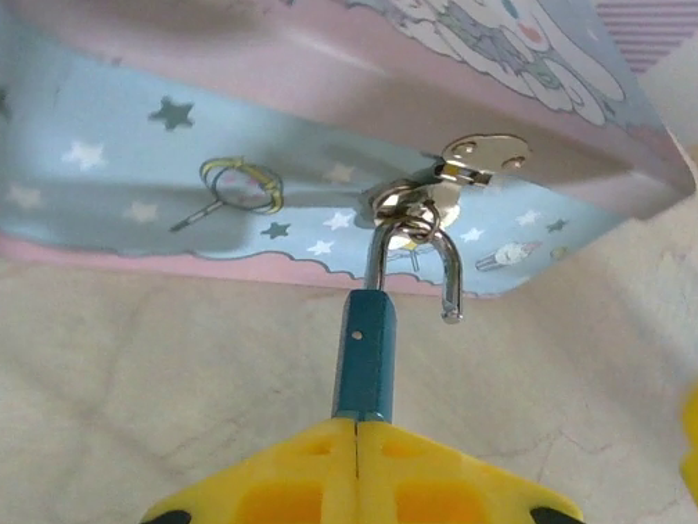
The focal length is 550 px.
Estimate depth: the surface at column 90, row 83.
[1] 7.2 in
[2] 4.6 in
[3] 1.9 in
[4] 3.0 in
4
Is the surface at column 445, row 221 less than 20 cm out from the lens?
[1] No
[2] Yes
2
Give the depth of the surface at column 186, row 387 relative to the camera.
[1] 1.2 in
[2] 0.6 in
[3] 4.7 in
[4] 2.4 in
3
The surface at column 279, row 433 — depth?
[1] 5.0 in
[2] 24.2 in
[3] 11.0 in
1
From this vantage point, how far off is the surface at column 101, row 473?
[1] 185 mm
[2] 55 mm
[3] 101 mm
3
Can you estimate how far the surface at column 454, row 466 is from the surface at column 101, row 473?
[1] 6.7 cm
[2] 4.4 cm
1
